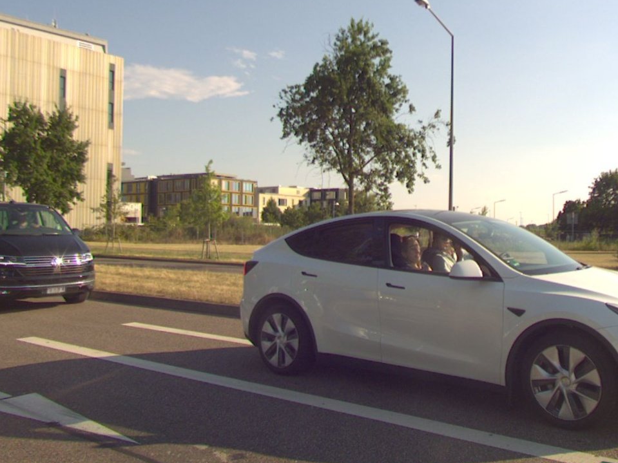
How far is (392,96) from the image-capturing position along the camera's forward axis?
2873cm

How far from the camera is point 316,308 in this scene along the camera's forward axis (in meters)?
6.04

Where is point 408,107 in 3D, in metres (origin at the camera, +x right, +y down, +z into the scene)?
(4.60, -5.49, 28.97)

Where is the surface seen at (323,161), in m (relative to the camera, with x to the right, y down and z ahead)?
(0.69, -3.09, 29.43)

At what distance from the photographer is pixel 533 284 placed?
4.73m

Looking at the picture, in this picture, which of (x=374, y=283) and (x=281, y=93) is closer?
(x=374, y=283)

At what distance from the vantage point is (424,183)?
93.3 feet

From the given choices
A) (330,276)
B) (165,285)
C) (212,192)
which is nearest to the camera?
(330,276)

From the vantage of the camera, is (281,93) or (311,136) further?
(311,136)

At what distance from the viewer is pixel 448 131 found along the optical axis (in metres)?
28.0

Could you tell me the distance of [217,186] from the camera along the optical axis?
3620cm

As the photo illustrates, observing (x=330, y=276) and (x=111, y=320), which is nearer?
(x=330, y=276)

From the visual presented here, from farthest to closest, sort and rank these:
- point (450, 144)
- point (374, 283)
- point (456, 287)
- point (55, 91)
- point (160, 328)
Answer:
point (55, 91)
point (450, 144)
point (160, 328)
point (374, 283)
point (456, 287)

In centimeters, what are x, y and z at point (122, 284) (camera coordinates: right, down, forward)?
(-413, 116, 1492)

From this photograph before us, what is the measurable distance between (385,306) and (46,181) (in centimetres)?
4476

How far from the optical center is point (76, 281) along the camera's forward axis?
12.2 metres

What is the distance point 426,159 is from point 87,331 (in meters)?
19.5

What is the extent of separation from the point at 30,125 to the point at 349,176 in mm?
29036

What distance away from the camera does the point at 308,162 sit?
32658 millimetres

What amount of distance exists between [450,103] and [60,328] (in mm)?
19262

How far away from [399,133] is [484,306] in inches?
910

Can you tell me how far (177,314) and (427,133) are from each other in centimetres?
1919

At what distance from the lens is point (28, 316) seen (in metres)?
11.3
